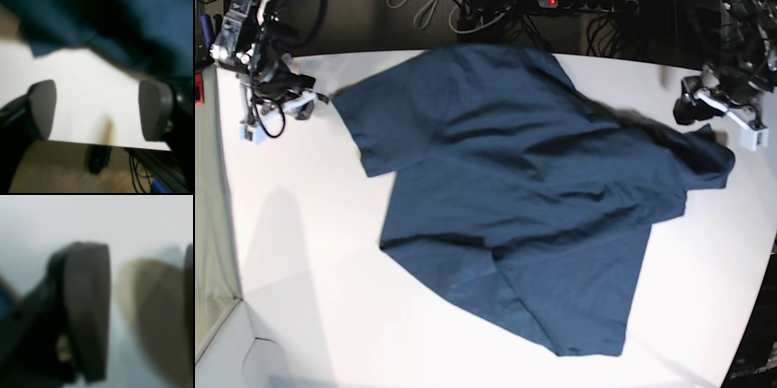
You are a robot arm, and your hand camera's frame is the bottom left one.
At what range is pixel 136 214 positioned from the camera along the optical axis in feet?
0.38

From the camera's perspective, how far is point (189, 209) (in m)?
0.11

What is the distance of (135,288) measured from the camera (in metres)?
0.12

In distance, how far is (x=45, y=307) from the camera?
0.09m

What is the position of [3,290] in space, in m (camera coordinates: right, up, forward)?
(-0.036, 0.000, 0.141)

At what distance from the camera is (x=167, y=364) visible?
4.95 inches

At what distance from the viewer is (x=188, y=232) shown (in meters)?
0.11

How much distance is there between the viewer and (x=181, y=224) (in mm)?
112

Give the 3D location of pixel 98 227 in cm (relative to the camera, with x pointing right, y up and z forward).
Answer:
(0.1, 2.3, 12.3)

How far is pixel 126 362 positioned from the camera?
0.13 m

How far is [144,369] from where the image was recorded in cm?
12.9
